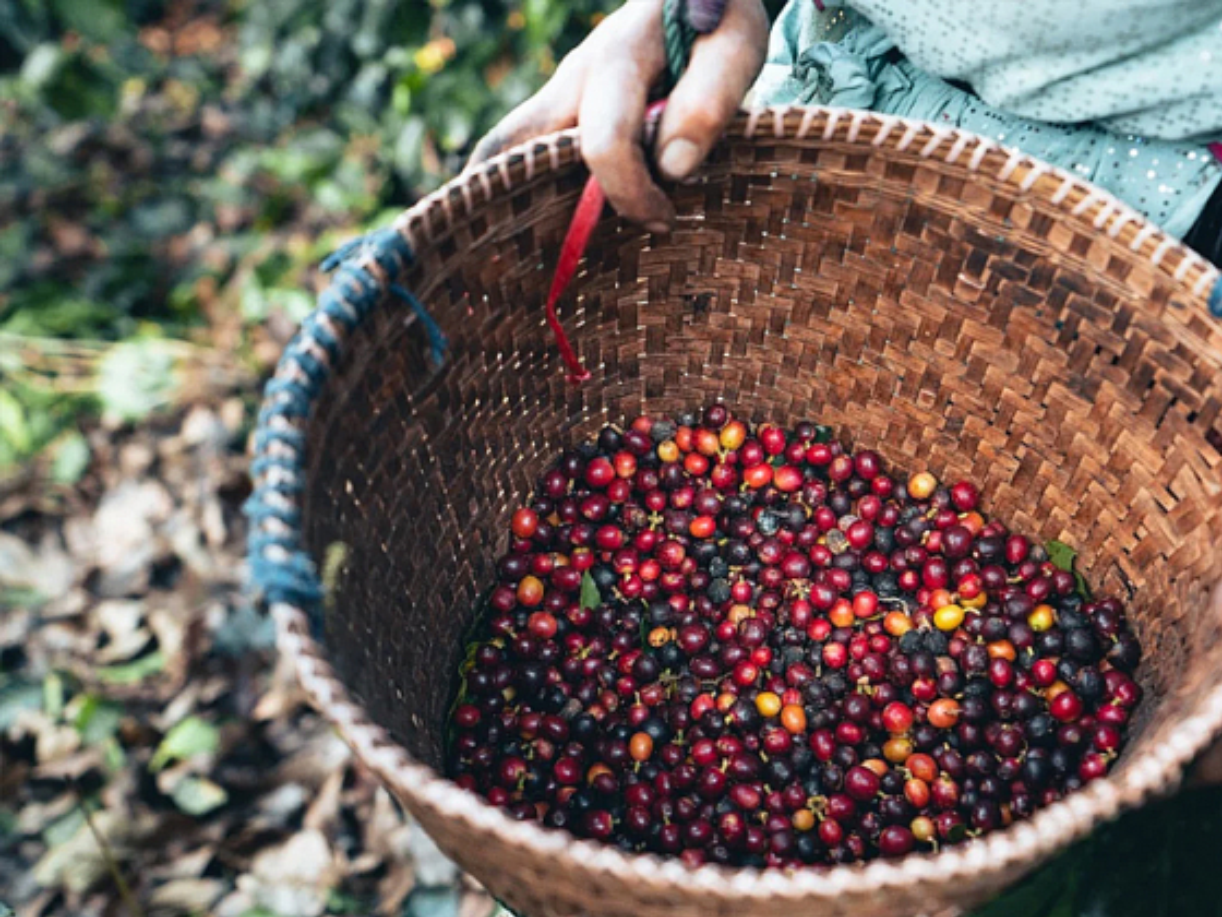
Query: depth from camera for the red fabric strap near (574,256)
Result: 545 mm
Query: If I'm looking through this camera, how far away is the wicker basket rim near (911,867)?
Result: 406 mm
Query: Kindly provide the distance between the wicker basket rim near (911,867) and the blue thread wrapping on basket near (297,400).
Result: 243 mm
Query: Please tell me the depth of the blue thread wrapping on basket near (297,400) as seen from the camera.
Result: 471 mm
